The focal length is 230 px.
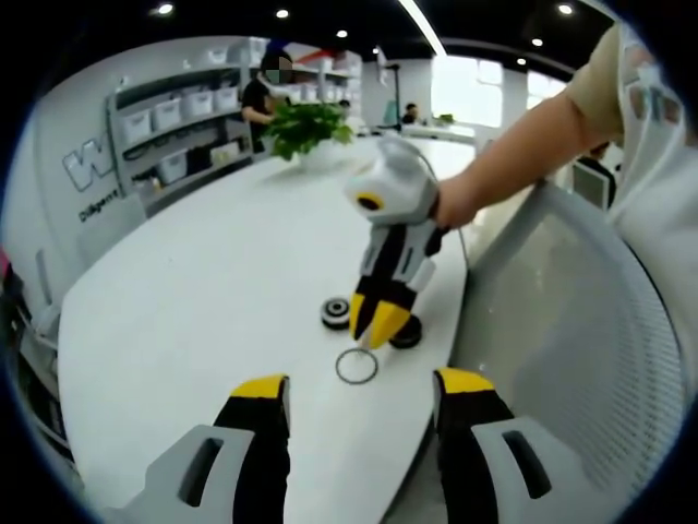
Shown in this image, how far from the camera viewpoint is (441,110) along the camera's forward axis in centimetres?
379.5

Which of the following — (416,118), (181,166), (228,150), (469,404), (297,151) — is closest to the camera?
(469,404)

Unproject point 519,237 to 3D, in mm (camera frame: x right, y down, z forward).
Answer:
(221, -41, 259)

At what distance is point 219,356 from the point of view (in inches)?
9.36

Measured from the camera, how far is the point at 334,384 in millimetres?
215

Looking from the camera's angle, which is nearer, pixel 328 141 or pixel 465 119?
pixel 328 141

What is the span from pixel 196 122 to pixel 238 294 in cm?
235.4

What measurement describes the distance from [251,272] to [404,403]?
1.015 feet

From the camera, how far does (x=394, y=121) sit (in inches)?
67.93

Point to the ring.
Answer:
(358, 366)

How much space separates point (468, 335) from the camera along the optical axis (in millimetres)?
282

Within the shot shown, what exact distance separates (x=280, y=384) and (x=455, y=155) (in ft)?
4.31

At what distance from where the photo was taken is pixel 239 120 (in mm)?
2120

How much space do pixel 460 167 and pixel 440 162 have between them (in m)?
0.10

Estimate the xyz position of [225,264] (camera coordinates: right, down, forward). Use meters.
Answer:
(-0.252, -0.006, 0.390)

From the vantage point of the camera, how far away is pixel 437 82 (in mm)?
3465

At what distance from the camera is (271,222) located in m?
0.52
